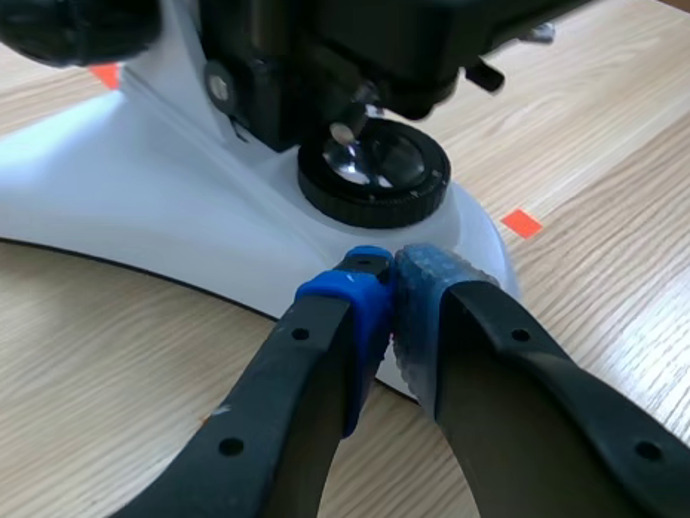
1. what is distance of the microscope at pixel x=161, y=195 to the camera
If something is missing from the image, reply 'not visible'.
About 0.265 m.
2. What's the z-distance of the point at x=113, y=132 from the camera?
About 0.286 m.
3. Which is the more faraway one, the point at x=374, y=359 or the point at x=85, y=58?
The point at x=85, y=58.
